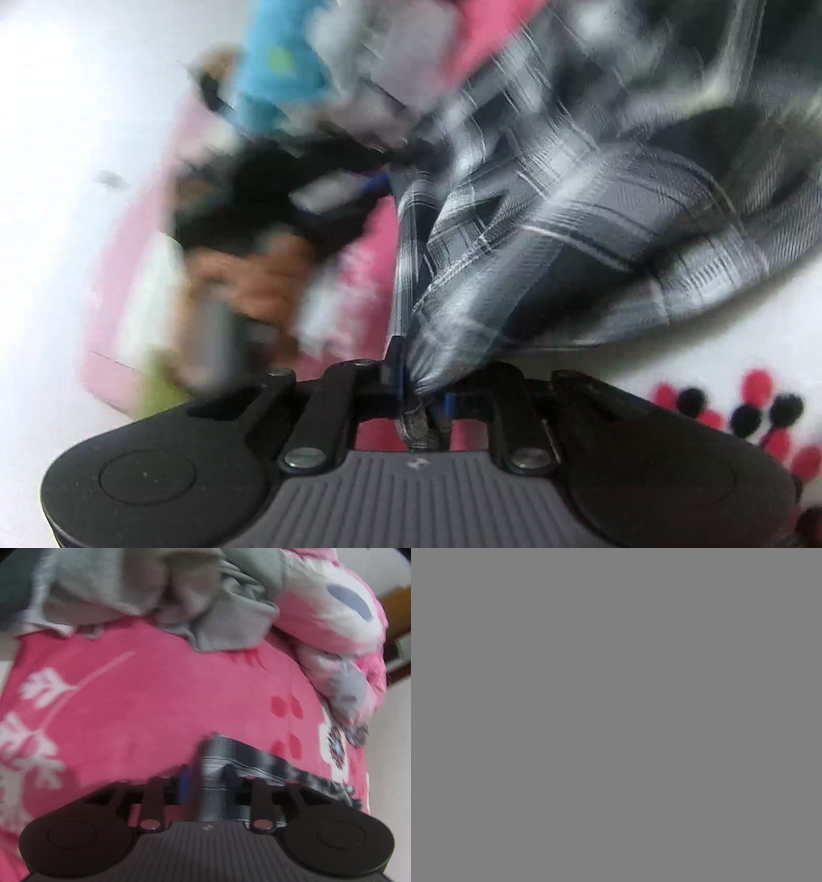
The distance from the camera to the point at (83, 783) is 115 millimeters.
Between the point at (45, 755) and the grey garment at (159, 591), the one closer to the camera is the point at (45, 755).
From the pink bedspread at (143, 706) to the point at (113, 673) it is 44 millimeters.
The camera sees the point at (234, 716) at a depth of 241 millimeters.
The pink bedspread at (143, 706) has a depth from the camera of 172 millimeters.
